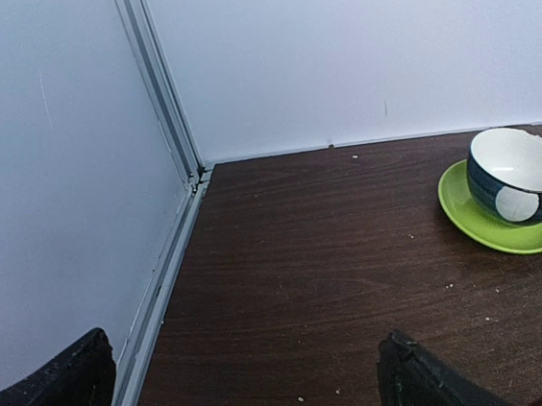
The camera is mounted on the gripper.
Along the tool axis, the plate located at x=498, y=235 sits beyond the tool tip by 13.3 centimetres.
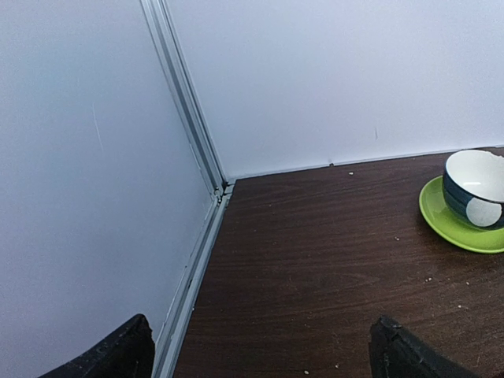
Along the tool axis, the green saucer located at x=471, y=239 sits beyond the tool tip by 13.0 centimetres.
